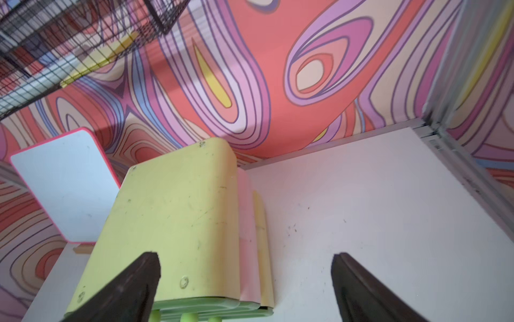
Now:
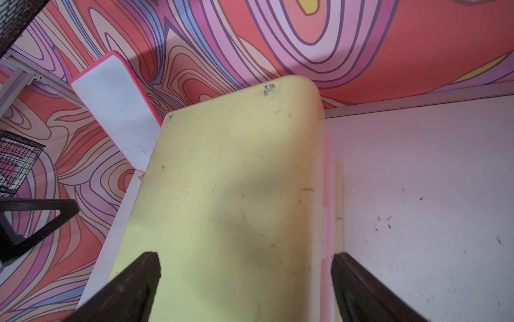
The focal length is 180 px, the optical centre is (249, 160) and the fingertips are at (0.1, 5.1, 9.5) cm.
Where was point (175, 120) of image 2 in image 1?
[138, 170]
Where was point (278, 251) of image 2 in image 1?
[208, 214]
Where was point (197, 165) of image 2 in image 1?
[159, 191]
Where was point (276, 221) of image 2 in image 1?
[207, 202]
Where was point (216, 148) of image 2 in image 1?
[172, 179]
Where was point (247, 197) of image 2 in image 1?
[191, 196]
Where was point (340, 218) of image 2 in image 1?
[263, 229]
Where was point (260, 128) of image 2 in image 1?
[199, 164]
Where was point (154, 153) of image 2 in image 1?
[119, 194]
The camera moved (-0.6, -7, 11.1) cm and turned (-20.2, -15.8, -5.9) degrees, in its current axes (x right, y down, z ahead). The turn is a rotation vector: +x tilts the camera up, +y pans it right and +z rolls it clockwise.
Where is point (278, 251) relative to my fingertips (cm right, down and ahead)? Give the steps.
Same point in image 1: (208, 214)
Lens distortion: small
With the camera's turn undone = (208, 214) rotated by (20.2, 15.8, 5.9) degrees = (258, 147)
Parallax in y = 147 − 251 = -104 px
Pixels from centre = 147 − 160 = -13 px
Depth = (focal length × move down − pixels from centre × move ahead) / parallax = (180 × (-7) − (-13) × 11.1) / (-104) = (-1260 − (-144.3)) / (-104) = -1115.7 / (-104) = 10.7 cm
Right of the camera ≈ 1.7 cm
Down from the camera ≈ 5.1 cm
From the fingertips = (right, down, depth) − fingertips = (1.7, 5.1, 10.7) − (0.1, 5.1, 9.5) = (1.6, 0.0, 1.2) cm
Between the fingers? maybe
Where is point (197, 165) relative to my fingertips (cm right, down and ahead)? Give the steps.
Same point in image 1: (159, 191)
Lens distortion: small
With the camera's turn undone = (159, 191) rotated by (20.2, 15.8, 5.9) degrees = (215, 120)
Parallax in y = 120 − 165 = -45 px
Pixels from centre = 120 − 160 = -40 px
Depth = (focal length × move down − pixels from centre × move ahead) / parallax = (180 × (-7) − (-40) × 11.1) / (-45) = (-1260 − (-444)) / (-45) = -816 / (-45) = 18.1 cm
Right of the camera = (x − centre x) × depth / focal length = (197 − 249) × 18.1 / 180 = -5.2 cm
Down from the camera = (y − centre y) × depth / focal length = (165 − 160) × 18.1 / 180 = 0.5 cm
From the fingertips = (right, down, depth) − fingertips = (-5.2, 0.5, 18.1) − (0.1, 5.1, 9.5) = (-5.3, -4.6, 8.6) cm
Between the fingers? no
